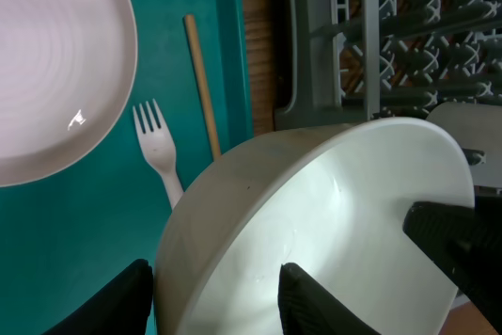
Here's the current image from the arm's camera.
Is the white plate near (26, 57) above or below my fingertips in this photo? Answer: above
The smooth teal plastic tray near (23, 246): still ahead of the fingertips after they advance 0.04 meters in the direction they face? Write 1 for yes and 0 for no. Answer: 1
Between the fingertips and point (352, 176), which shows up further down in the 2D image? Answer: the fingertips
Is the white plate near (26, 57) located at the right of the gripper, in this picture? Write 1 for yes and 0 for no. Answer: 0
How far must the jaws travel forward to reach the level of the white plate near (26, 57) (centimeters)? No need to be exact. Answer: 14 centimeters
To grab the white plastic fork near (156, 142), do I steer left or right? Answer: left
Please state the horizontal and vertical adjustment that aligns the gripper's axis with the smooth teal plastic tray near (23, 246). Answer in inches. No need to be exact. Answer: left by 6 inches; down by 3 inches
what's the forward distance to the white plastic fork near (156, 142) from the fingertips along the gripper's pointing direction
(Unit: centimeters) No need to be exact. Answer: 15 centimeters
